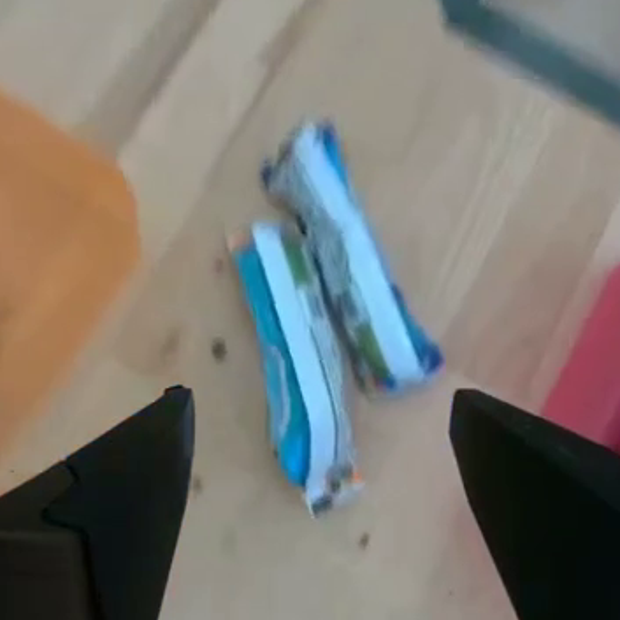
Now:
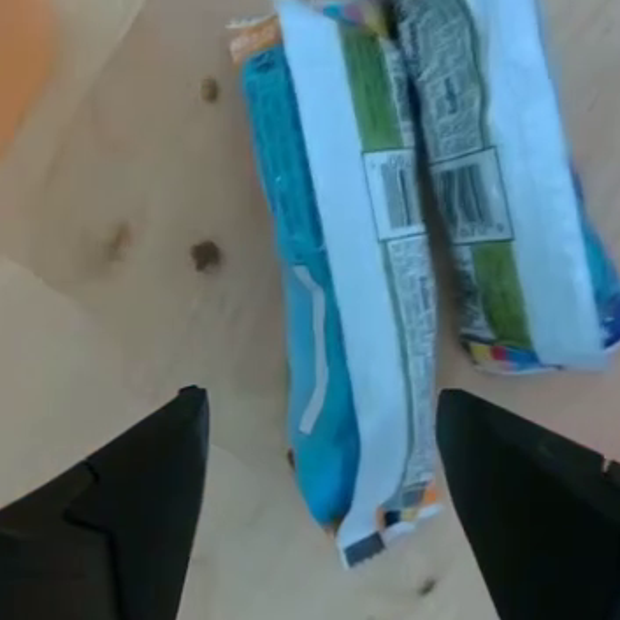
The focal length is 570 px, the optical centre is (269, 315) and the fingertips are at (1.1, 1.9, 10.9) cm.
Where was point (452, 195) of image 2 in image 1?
[341, 305]
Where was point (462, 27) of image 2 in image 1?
[333, 231]
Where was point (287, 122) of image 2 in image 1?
[259, 276]
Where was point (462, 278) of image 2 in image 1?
[353, 346]
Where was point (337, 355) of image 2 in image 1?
[294, 387]
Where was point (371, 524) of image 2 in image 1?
[323, 483]
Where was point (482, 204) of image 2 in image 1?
[354, 307]
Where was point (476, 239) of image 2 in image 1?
[355, 324]
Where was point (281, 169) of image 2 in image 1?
[258, 299]
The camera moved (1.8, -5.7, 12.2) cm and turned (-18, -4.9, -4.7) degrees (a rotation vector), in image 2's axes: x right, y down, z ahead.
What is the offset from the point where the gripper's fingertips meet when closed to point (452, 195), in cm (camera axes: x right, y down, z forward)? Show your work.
In image 1: (341, 305)
Lens distortion: small
Without the rotation = (341, 305) rotated by (18, 4.9, 4.7) degrees = (405, 126)
Parallax in y = 126 - 195 = -69 px
Pixels from centre = 126 - 315 = -189 px
Depth = (focal length * move down - pixels from centre * move ahead) / parallax = (570 * (-5.7) - (-189) * 12.2) / (-69) = (-3249 - (-2305.8)) / (-69) = -943.2 / (-69) = 13.7 cm
Right of the camera = (x - centre x) * depth / focal length = (452 - 269) * 13.7 / 570 = 4.4 cm
Down from the camera = (y - centre y) * depth / focal length = (195 - 315) * 13.7 / 570 = -2.9 cm
From the fingertips = (right, down, depth) - fingertips = (4.4, -2.9, 13.7) - (1.1, 1.9, 10.9) = (3.3, -4.8, 2.8) cm
Would closing now pinch that exact spot? no
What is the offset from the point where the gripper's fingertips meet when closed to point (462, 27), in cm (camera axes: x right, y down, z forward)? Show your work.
In image 1: (333, 231)
Lens distortion: small
Without the rotation = (333, 231) rotated by (18, 4.9, 4.7) degrees = (408, 38)
Parallax in x = 408 - 462 = -54 px
Pixels from centre = 408 - 269 = 139 px
Depth = (focal length * move right - pixels from centre * move ahead) / parallax = (570 * 1.8 - 139 * 12.2) / (-54) = (1026 - 1695.8) / (-54) = -669.8 / (-54) = 12.4 cm
Right of the camera = (x - centre x) * depth / focal length = (462 - 269) * 12.4 / 570 = 4.2 cm
Down from the camera = (y - centre y) * depth / focal length = (27 - 315) * 12.4 / 570 = -6.3 cm
From the fingertips = (right, down, depth) - fingertips = (4.2, -6.3, 12.4) - (1.1, 1.9, 10.9) = (3.1, -8.2, 1.5) cm
Would closing now pinch that exact spot? no
